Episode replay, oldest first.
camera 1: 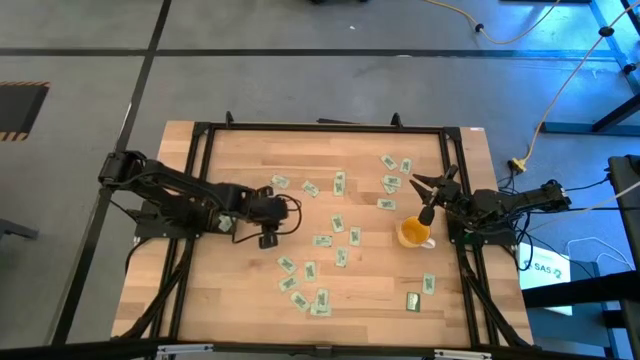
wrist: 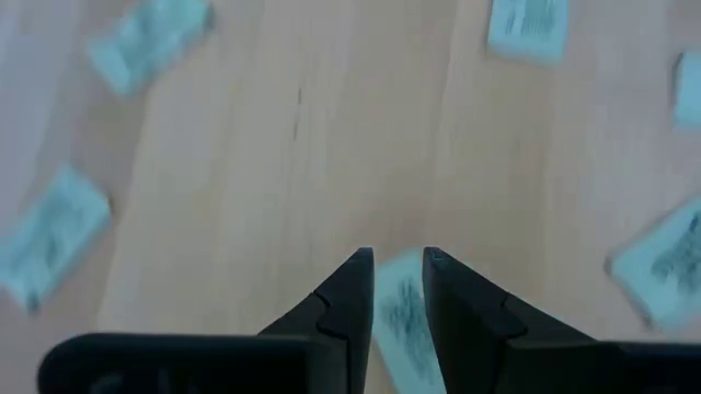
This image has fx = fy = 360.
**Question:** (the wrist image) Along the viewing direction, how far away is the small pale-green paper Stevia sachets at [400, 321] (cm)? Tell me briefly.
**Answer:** 15.4 centimeters from the camera.

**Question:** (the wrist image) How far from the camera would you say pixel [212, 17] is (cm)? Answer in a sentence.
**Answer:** That's 17.6 centimeters.

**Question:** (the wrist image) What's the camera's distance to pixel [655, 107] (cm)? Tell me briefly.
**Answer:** About 15.8 centimeters from the camera.

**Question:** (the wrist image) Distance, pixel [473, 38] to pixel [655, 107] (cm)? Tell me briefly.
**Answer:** About 8.7 centimeters, straight-line.

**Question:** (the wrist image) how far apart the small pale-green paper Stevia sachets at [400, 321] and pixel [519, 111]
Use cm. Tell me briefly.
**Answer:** Just about 10.9 centimeters.

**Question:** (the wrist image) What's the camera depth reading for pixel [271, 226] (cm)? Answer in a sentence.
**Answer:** It's roughly 16.2 centimeters from the lens.

